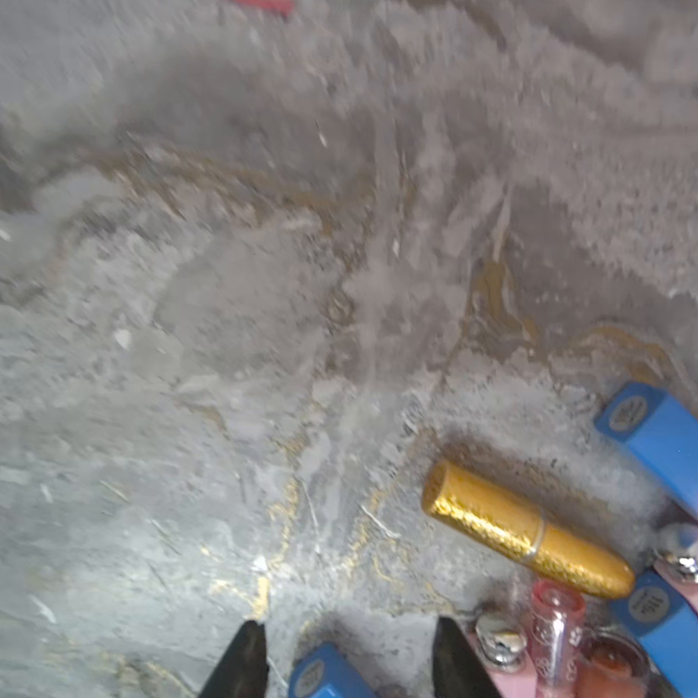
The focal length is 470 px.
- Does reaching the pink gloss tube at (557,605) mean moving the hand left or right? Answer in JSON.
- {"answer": "right"}
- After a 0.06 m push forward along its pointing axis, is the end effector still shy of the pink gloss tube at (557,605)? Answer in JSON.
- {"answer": false}
